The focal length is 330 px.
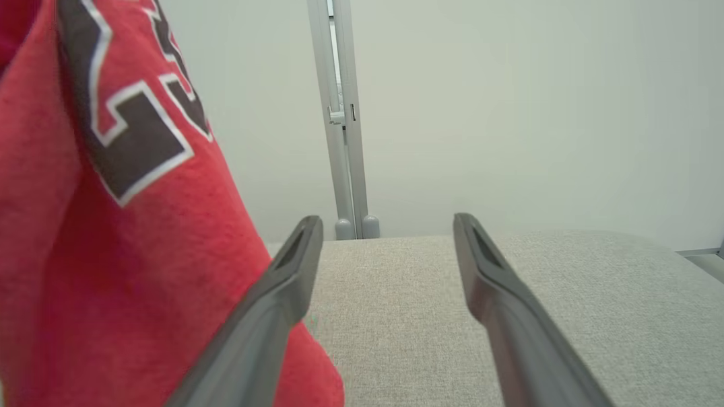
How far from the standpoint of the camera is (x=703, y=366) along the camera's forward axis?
232 mm

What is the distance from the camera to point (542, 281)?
33.4 cm

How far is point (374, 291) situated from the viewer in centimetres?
33.7

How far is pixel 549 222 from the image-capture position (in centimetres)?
68.6

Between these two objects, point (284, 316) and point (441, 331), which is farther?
point (441, 331)

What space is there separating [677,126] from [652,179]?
0.358 ft

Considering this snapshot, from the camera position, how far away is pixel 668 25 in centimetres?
51.6

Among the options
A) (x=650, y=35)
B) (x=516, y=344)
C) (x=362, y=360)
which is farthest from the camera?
(x=650, y=35)

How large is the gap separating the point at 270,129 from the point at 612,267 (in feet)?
1.937

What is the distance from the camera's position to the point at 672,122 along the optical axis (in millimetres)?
576

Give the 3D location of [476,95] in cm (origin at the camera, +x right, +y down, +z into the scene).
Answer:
(21.1, -19.9, 59.6)

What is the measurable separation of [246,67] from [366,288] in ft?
1.568

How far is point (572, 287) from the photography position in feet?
1.057

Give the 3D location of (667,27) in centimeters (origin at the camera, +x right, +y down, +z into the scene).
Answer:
(52.1, -30.1, 51.8)

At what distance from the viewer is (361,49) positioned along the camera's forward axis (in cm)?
58.6

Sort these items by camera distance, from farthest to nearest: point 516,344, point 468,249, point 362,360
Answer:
point 362,360 → point 468,249 → point 516,344

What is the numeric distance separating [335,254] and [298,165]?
325mm

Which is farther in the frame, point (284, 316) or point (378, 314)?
point (378, 314)

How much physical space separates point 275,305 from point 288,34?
1.983 feet

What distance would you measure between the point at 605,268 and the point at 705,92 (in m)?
0.495

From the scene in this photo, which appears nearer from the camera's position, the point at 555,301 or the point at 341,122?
the point at 555,301

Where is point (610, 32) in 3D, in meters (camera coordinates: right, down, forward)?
(0.425, -0.293, 0.530)

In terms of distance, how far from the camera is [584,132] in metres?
0.600
